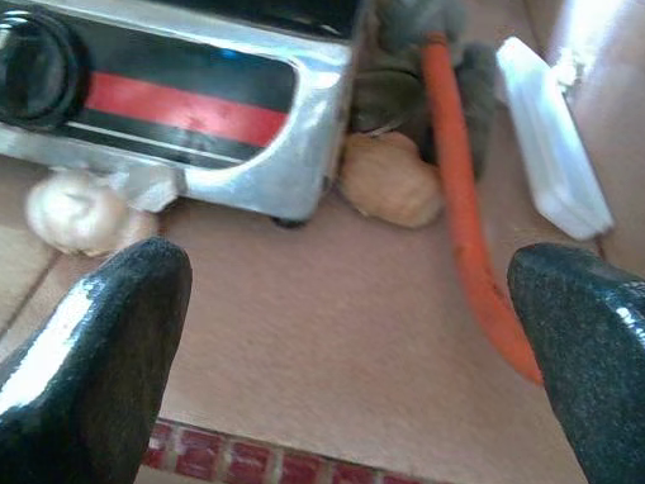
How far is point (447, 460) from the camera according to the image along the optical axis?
0.21 m

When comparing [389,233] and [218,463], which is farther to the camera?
[389,233]

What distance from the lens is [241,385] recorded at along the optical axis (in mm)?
210

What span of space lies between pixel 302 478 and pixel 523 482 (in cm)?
8.9

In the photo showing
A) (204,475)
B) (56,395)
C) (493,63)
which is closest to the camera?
(56,395)

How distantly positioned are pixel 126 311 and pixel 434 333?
19.1cm

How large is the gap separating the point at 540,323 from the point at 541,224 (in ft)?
0.74

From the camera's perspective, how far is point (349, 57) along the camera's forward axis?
22.8cm

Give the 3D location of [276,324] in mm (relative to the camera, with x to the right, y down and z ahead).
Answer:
(-20, 37, 230)

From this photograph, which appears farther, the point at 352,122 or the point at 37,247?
the point at 352,122

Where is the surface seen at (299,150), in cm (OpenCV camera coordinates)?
(-1.1, -4.3, 23.7)

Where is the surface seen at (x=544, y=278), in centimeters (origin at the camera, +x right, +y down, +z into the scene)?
(3.9, 0.6, 9.1)

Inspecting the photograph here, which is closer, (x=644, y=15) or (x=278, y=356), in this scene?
(x=278, y=356)

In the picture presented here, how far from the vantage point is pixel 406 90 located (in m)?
0.31

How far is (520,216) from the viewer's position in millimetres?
298

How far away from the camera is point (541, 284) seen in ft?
0.30

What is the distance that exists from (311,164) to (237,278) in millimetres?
64

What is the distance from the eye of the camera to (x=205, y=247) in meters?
0.25

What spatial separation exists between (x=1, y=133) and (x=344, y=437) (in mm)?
207

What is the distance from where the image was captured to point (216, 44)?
22.3cm

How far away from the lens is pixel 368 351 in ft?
0.76

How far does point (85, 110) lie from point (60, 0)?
0.159ft

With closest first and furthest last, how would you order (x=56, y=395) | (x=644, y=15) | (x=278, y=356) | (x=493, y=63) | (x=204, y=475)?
1. (x=56, y=395)
2. (x=204, y=475)
3. (x=278, y=356)
4. (x=644, y=15)
5. (x=493, y=63)
